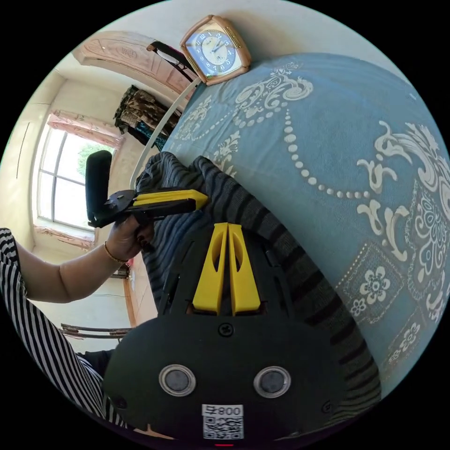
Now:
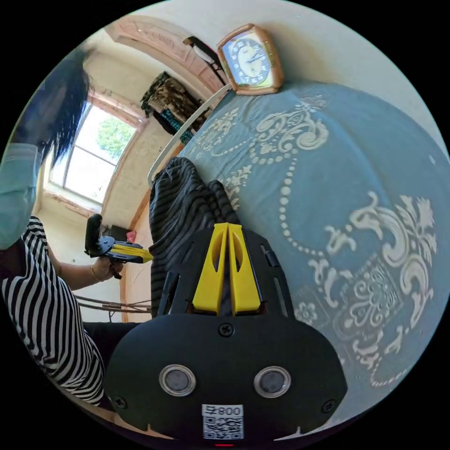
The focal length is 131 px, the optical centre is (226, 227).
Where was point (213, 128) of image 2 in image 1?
[189, 119]
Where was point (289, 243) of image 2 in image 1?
[321, 192]
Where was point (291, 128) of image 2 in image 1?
[272, 89]
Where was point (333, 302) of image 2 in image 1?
[402, 253]
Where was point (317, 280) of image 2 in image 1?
[376, 230]
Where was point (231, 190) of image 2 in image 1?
[222, 161]
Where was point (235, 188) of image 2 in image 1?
[226, 158]
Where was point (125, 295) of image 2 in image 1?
[134, 320]
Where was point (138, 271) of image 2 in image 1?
[143, 290]
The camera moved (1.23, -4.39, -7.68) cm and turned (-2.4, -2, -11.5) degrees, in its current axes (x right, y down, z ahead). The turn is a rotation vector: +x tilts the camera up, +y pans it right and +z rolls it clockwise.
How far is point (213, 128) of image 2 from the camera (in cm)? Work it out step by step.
In image 1: (189, 119)
Lens distortion: too large to triangulate
Depth by eye: about 49.3 cm
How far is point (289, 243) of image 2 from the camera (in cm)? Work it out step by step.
In image 1: (321, 192)
Lens distortion: too large to triangulate
Depth by eye: about 18.5 cm
